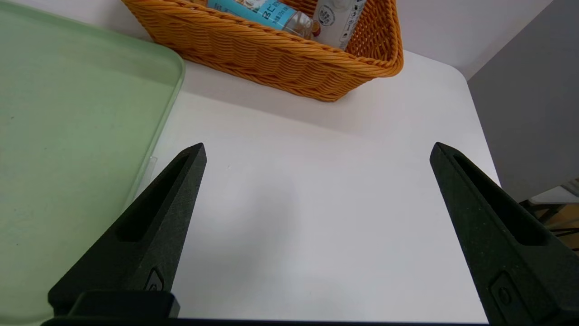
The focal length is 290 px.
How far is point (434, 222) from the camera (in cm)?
30.8
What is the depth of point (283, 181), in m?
0.283
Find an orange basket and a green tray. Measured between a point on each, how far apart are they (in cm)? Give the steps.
Orange basket: at (254, 51), depth ~ 28.7 cm
Green tray: at (91, 79), depth ~ 27.8 cm
Offset in the image plane ~ 15.8 cm
Depth offset = 28.7 - 27.8 = 0.9 cm
Total distance = sqrt(offset in the image plane**2 + depth offset**2) = sqrt(15.8**2 + 0.9**2) = 15.8 cm
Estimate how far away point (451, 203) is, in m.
0.104
